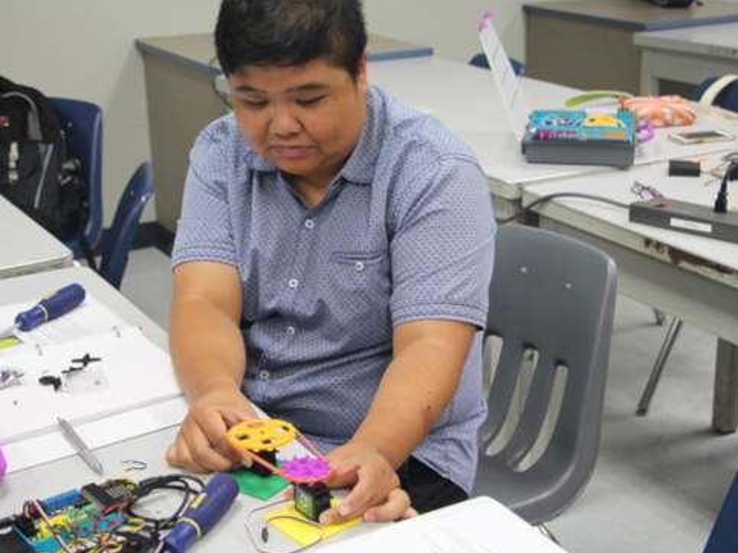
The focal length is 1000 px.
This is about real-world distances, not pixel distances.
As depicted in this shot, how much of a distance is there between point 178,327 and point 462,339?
38 centimetres

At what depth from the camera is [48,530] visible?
3.10 feet

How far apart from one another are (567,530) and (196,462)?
1377mm

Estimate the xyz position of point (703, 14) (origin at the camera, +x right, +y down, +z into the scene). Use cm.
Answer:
(149, -117, 441)

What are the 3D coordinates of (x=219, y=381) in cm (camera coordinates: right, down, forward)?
(-18, 13, 121)

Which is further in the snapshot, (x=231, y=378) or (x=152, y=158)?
(x=152, y=158)

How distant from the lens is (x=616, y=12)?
177 inches

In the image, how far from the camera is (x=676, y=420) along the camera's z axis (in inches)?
105

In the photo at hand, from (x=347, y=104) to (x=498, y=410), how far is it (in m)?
0.73

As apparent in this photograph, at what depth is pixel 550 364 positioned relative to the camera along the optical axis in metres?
1.64

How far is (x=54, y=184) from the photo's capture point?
2.81 metres

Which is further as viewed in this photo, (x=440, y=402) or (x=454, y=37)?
(x=454, y=37)

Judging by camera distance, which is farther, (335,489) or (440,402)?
(440,402)

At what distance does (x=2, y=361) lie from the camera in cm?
132

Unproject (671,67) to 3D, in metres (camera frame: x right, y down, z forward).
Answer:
(1.22, -0.84, 3.99)

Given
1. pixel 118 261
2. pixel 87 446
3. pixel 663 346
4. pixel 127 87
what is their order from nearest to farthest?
pixel 87 446
pixel 118 261
pixel 663 346
pixel 127 87

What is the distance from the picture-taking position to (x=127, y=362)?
132cm

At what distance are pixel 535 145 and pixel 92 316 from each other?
114cm

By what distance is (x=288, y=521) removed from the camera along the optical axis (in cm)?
98

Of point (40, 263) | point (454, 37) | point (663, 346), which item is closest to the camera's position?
point (40, 263)

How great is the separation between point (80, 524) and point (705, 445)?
6.51ft

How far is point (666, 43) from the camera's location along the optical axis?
3935mm

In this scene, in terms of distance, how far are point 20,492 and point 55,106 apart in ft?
6.99
